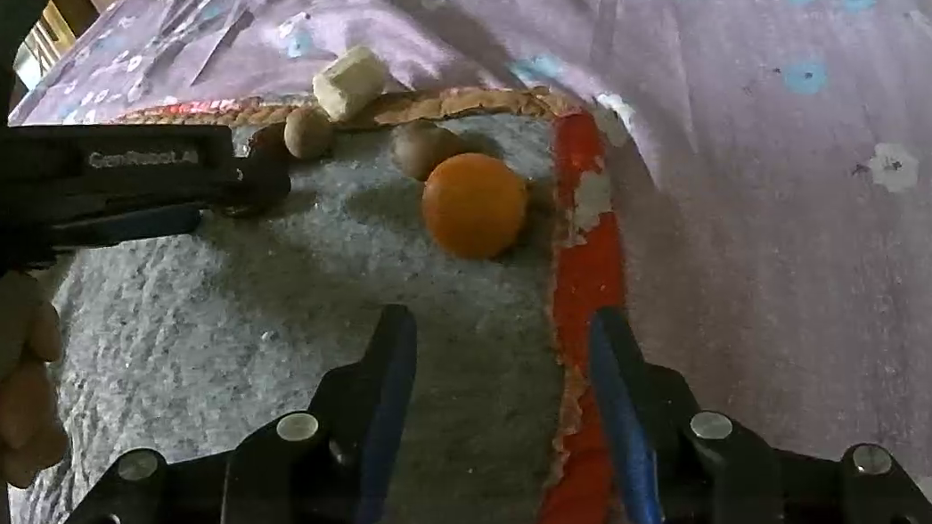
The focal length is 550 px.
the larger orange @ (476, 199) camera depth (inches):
7
